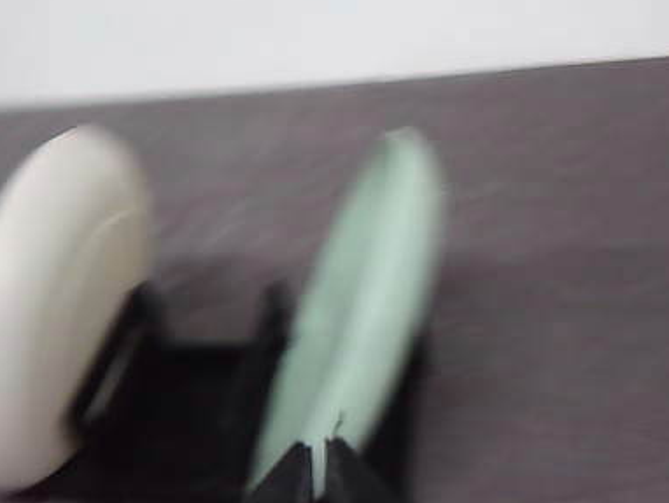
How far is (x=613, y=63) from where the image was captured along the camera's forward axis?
70.7 cm

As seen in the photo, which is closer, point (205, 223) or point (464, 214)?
point (464, 214)

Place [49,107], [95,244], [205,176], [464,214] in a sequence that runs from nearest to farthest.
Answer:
1. [95,244]
2. [464,214]
3. [205,176]
4. [49,107]

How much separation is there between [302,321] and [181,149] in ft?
1.07

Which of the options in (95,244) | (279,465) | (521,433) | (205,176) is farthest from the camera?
(205,176)

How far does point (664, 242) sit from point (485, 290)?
119mm

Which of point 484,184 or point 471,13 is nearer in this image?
point 484,184

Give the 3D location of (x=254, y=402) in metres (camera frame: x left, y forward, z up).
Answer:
(0.043, 0.424, -0.081)

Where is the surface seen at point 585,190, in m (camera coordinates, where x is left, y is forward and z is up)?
(-0.181, 0.577, 0.044)

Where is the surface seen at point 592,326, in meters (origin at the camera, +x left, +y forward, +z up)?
(-0.155, 0.478, -0.045)

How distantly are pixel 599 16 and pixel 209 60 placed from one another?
14.62 inches

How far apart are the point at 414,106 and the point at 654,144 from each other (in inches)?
8.28

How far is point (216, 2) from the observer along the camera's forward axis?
765 millimetres

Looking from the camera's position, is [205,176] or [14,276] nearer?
[14,276]

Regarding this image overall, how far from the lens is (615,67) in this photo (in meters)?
0.70

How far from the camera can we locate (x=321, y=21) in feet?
2.47

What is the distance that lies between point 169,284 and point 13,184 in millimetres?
241

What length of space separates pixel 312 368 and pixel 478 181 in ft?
0.78

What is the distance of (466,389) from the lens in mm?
459

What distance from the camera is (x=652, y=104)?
25.38 inches

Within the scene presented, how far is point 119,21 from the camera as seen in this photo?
0.80 meters

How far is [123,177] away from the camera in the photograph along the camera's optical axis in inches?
16.60

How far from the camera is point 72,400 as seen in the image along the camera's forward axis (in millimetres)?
405
